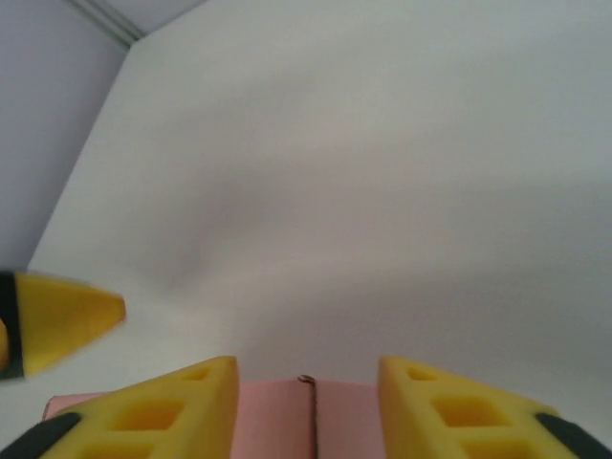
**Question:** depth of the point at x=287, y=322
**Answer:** around 23.6cm

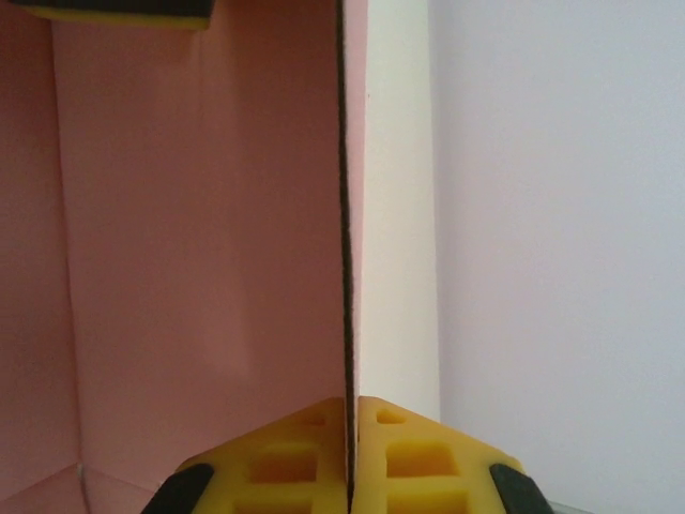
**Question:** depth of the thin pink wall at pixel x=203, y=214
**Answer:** around 11.6cm

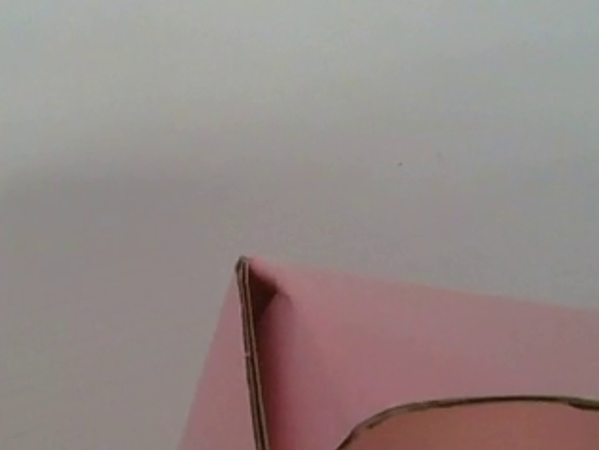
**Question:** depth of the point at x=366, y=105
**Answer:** around 30.9cm

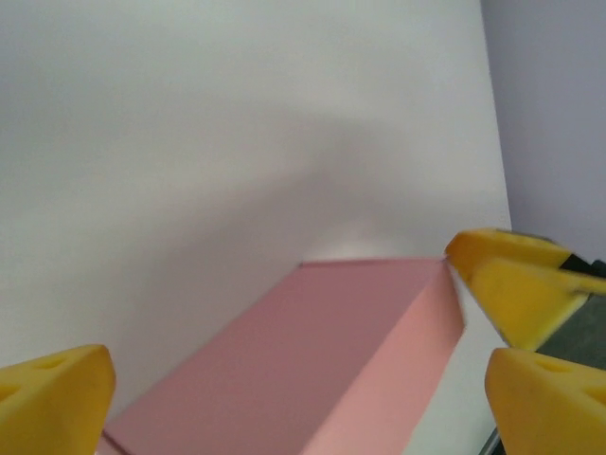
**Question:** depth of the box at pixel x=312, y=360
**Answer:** around 15.2cm

